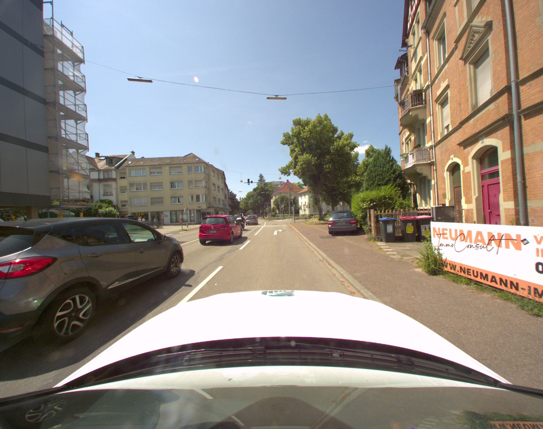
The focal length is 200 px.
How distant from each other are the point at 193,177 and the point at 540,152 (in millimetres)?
42458

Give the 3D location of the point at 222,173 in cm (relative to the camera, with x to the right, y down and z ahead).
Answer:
(-1458, -1067, 5588)

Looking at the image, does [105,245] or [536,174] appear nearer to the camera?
[105,245]

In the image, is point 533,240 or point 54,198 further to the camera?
point 54,198

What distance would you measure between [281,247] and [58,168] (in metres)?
15.1

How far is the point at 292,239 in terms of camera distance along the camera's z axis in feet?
39.0

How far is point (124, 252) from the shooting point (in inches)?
139

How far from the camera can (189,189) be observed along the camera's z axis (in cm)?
4046

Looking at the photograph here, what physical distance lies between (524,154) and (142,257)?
10.1 meters

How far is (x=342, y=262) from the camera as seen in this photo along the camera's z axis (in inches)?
236

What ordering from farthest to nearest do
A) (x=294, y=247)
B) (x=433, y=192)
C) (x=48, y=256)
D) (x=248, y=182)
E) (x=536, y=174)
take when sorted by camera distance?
(x=248, y=182), (x=433, y=192), (x=294, y=247), (x=536, y=174), (x=48, y=256)

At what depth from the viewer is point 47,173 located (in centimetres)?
1162

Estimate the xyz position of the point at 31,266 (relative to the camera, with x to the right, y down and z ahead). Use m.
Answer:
(-2.79, 0.60, 2.32)

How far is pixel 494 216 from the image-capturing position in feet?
23.5

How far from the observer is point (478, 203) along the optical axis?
779 cm

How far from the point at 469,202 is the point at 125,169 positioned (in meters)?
49.7

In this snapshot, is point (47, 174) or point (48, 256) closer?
point (48, 256)

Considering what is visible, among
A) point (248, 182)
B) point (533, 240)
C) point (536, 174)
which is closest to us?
point (533, 240)

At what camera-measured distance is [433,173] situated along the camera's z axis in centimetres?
1137

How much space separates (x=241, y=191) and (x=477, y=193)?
61.5 meters

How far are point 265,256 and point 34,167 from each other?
13.8 metres

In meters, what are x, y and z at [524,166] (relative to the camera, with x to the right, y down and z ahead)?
(7.11, -1.32, 5.79)

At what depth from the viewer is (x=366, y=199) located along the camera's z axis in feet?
38.7
